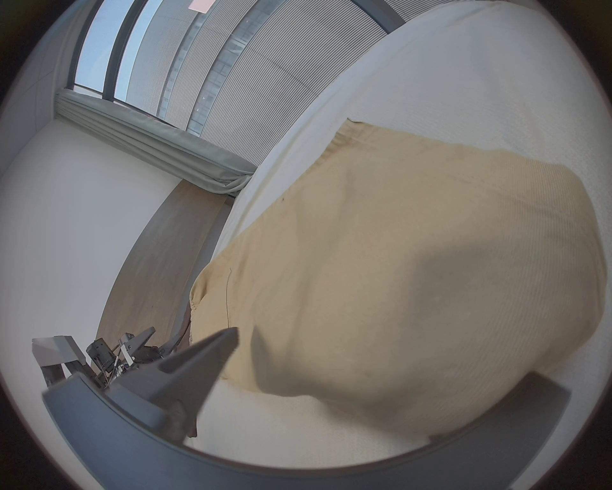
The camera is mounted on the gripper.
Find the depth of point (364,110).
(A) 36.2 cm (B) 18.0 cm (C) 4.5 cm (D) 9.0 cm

(B) 18.0 cm

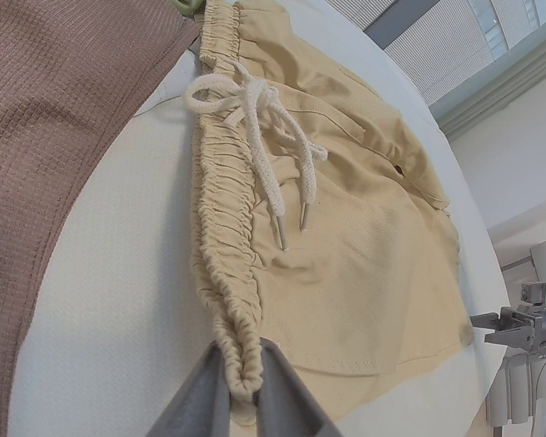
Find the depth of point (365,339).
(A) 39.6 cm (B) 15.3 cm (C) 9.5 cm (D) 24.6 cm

(B) 15.3 cm

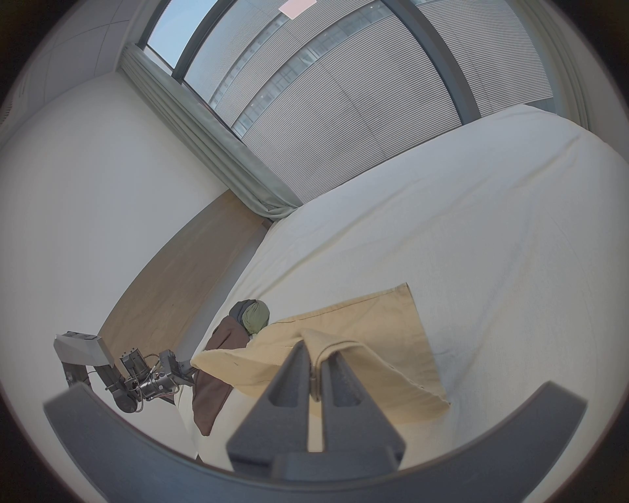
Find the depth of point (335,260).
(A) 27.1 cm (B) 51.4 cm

(B) 51.4 cm

